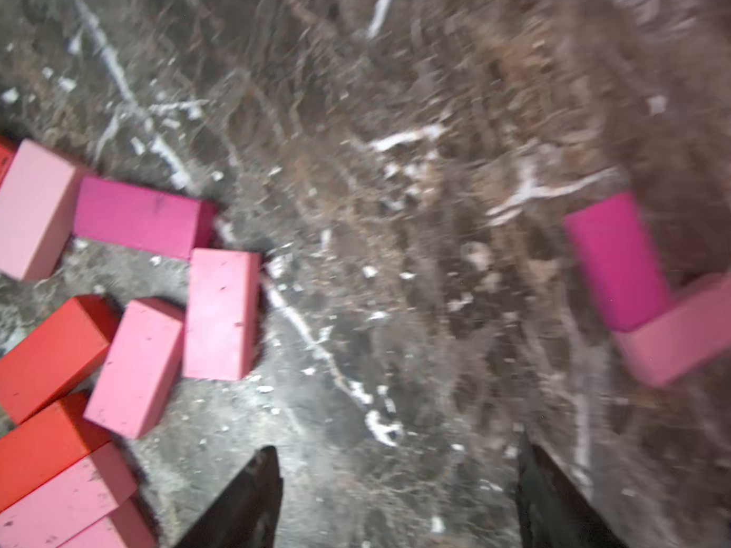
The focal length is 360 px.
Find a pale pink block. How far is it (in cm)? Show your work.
Pixel: (96, 484)
Edges: (47, 482), (80, 532)
Apparent size = sqrt((80 - 47)^2 + (532 - 482)^2) = 60 px
Real size: about 2.8 cm
Distance = focal length * real size / apparent size = 360 * 2.8 / 60 = 16.8 cm
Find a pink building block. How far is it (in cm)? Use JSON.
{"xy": [145, 352], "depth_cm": 17.7}
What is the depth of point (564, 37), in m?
0.191
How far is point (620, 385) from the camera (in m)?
0.193
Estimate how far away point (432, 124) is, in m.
0.191
